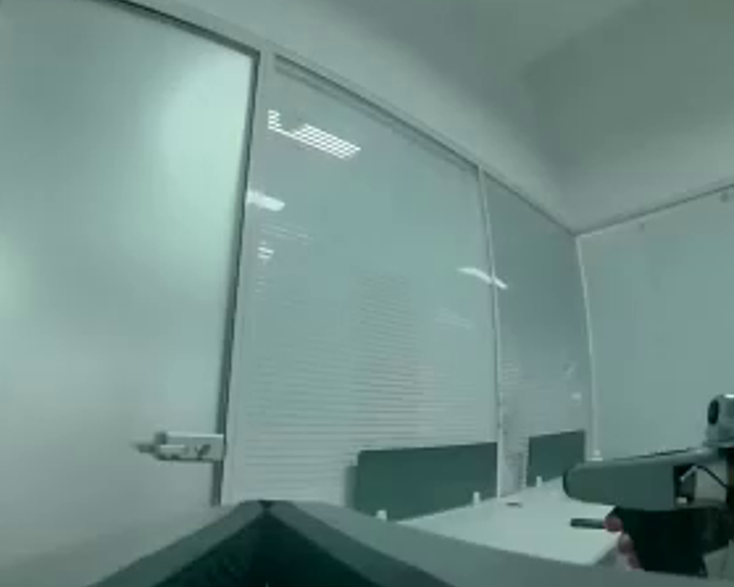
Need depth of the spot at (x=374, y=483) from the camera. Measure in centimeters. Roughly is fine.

116 centimeters.

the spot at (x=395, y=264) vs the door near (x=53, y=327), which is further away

The spot at (x=395, y=264).

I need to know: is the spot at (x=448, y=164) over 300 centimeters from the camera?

No.

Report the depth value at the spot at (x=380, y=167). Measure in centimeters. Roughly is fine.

155 centimeters.

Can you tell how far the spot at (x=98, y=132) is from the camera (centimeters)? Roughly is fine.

84 centimeters.

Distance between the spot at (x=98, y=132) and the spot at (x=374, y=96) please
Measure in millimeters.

1130 millimeters.

